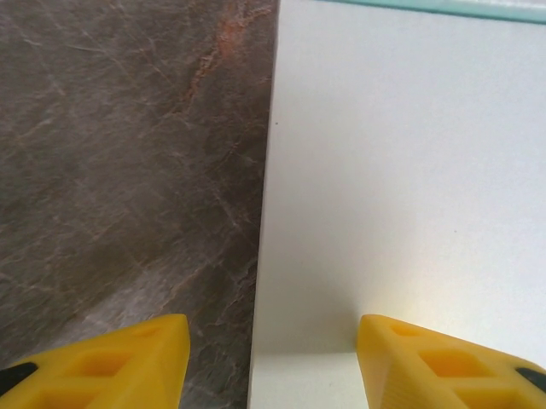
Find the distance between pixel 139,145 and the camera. 4.3 inches
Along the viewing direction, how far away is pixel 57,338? 3.9 inches
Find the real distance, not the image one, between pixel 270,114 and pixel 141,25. 2.2 inches
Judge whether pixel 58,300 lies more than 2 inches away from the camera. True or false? true
